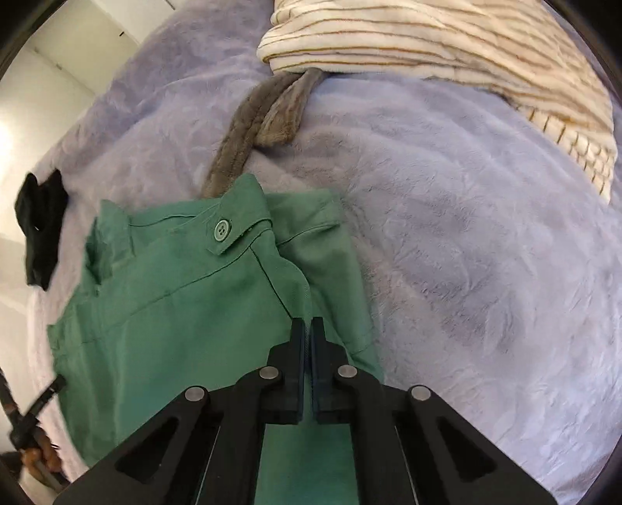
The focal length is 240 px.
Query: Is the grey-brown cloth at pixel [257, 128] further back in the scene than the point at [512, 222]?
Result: yes
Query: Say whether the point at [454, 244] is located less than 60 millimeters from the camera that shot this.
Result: no
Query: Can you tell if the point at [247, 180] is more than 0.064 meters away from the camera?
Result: yes
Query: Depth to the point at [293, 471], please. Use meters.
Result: The camera is 0.11 meters from the point at [293, 471].
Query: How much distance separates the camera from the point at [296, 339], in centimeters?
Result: Approximately 10 centimeters.
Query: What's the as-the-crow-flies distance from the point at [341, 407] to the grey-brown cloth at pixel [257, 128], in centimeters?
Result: Somewhere around 23 centimeters.
